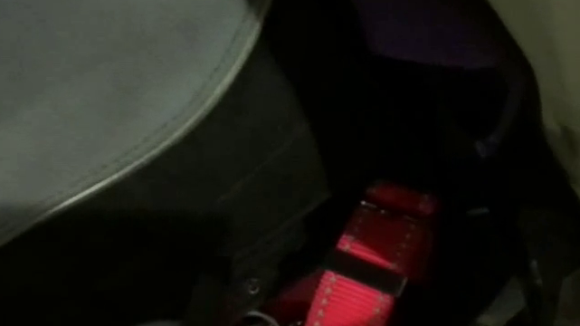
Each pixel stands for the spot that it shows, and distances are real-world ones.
The spot at pixel (314,151) is how far from the spot at pixel (512,310)? Answer: 12.5 cm.
What's nearer the camera in this picture, the pink strap or the spot at pixel (182,186)? Answer: The spot at pixel (182,186).
